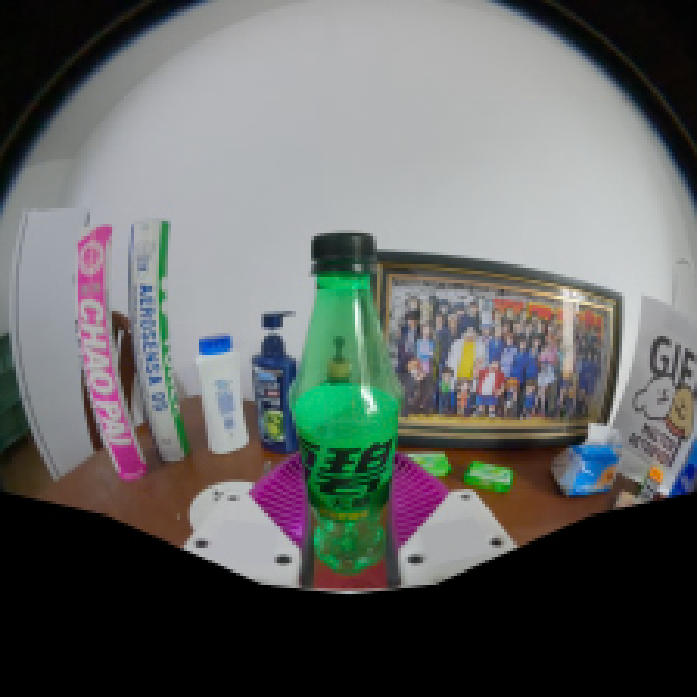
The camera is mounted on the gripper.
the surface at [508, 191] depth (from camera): 430 millimeters.
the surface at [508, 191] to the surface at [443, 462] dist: 553 millimeters.
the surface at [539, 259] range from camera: 452 millimeters.
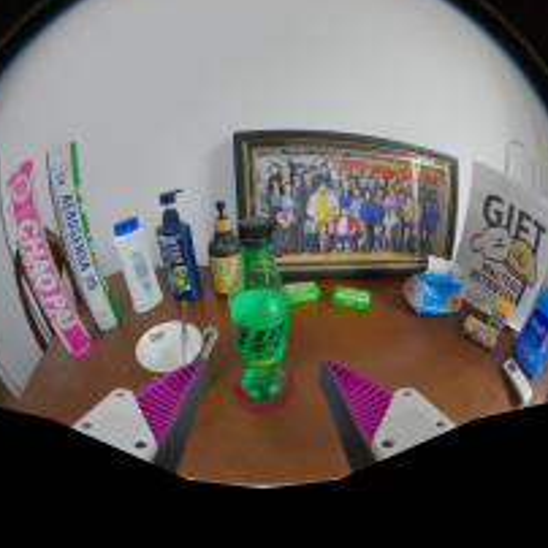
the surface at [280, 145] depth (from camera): 473 millimeters.
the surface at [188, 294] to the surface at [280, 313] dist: 338 millimeters.
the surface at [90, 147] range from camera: 458 millimeters.
